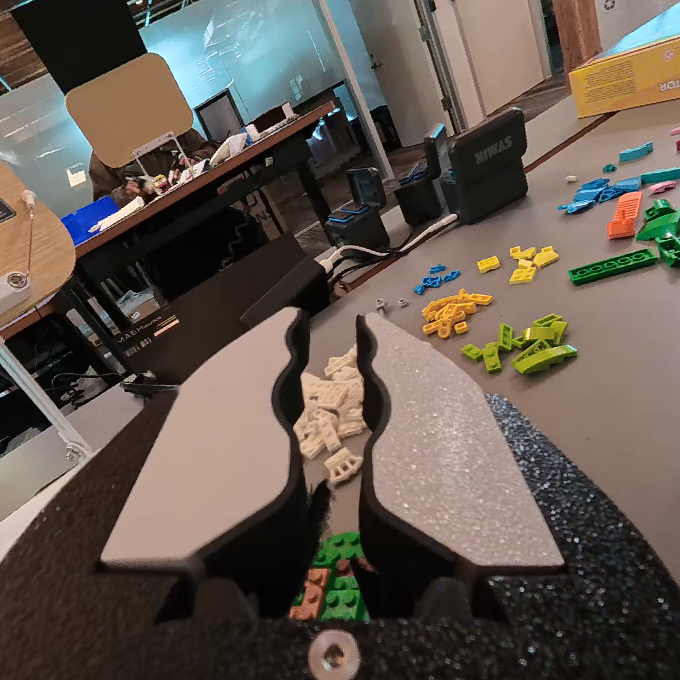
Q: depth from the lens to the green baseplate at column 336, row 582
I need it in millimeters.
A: 187 mm.
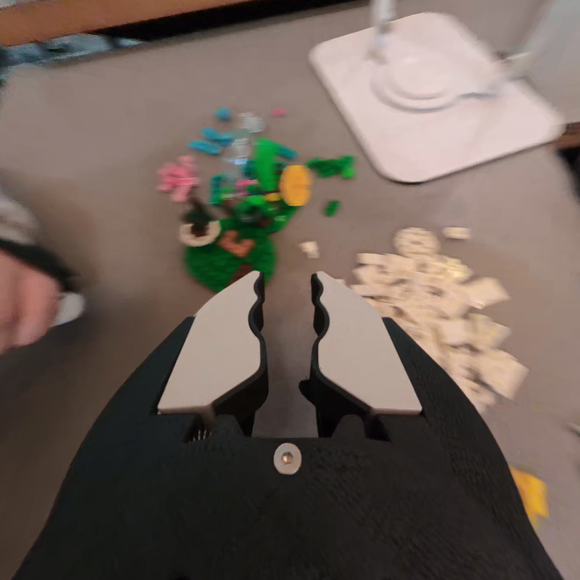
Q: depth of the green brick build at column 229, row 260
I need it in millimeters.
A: 193 mm.
